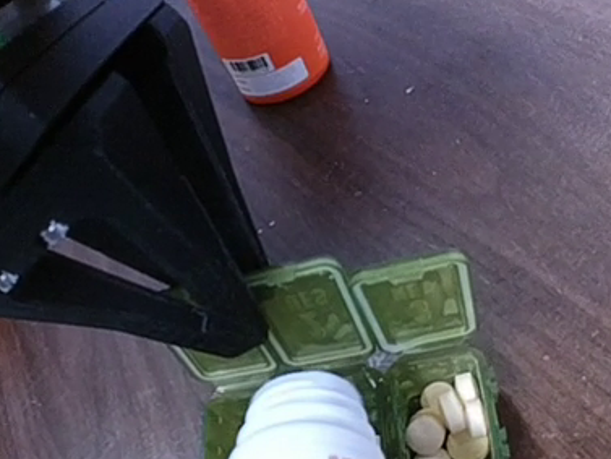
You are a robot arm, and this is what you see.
- range to the spot at (467, 31) (mm): 272
- the spot at (420, 154) depth estimate (mm): 227
- the spot at (183, 373) depth estimate (mm): 199
- range to the spot at (548, 393) (mm): 149
- closer one (the spot at (252, 270), the spot at (38, 407)): spot at (252, 270)
